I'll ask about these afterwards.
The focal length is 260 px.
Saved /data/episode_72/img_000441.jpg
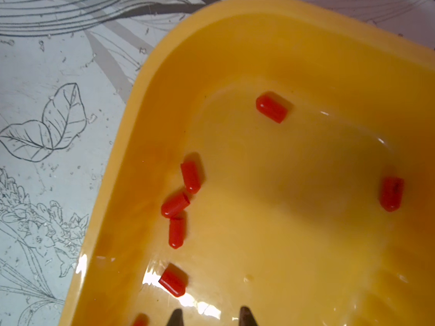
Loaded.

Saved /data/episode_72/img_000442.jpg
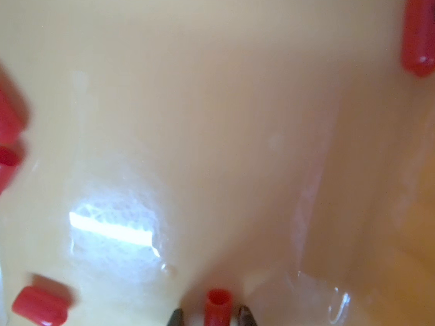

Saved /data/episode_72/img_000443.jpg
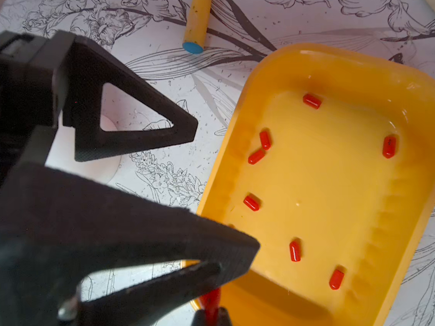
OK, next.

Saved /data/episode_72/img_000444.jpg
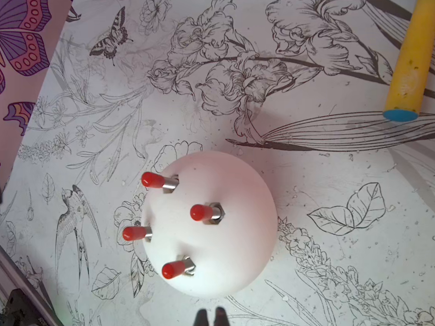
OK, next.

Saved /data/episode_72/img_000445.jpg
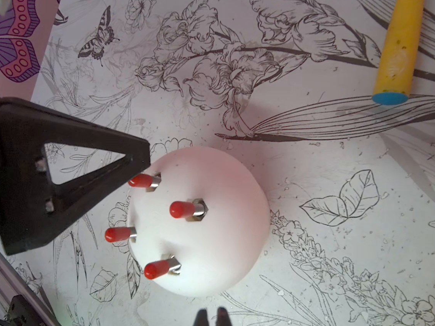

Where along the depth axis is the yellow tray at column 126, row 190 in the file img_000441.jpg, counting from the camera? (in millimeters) 114 millimeters
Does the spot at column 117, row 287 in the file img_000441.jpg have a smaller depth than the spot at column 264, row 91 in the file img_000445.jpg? yes
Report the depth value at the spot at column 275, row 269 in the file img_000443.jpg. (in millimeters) 274 millimeters
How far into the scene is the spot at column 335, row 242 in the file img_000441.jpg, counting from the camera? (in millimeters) 162 millimeters
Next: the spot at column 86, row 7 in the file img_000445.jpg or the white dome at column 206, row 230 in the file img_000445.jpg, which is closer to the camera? the white dome at column 206, row 230 in the file img_000445.jpg
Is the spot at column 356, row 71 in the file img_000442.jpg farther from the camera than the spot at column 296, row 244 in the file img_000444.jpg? no
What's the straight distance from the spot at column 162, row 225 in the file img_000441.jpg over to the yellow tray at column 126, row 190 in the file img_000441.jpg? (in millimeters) 56 millimeters
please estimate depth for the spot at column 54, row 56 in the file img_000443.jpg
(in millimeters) 102 millimeters
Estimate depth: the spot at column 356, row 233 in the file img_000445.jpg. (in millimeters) 227 millimeters
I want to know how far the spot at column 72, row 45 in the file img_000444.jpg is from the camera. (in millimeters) 451 millimeters
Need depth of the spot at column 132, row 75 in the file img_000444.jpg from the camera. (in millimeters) 381 millimeters
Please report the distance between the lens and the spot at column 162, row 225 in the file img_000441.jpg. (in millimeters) 164 millimeters
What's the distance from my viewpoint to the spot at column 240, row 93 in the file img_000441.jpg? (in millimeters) 158 millimeters
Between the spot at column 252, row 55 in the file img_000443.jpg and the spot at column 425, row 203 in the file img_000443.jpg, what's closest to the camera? the spot at column 425, row 203 in the file img_000443.jpg
